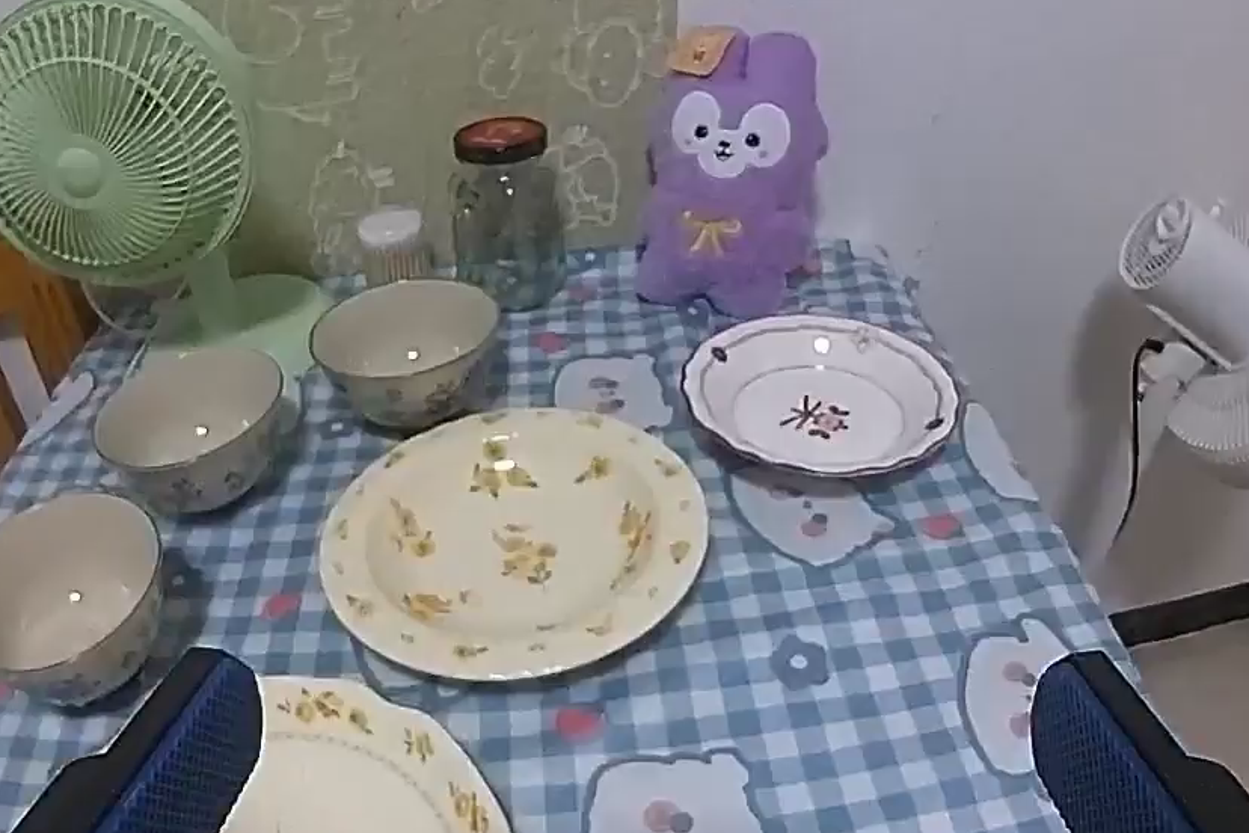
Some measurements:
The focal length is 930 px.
(1) teleop here, will the big yellow-flowered plate at pixel (530, 539) fit between the pads at 10 cm open?
A: No
B: Yes
Solution: A: No
(2) What is the distance between the camera and the big yellow-flowered plate at pixel (530, 539)?
A: 31.8 cm
B: 51.3 cm
Solution: B: 51.3 cm
(3) closer one? the purple plush toy / the green fan
A: the purple plush toy
B: the green fan
Solution: B: the green fan
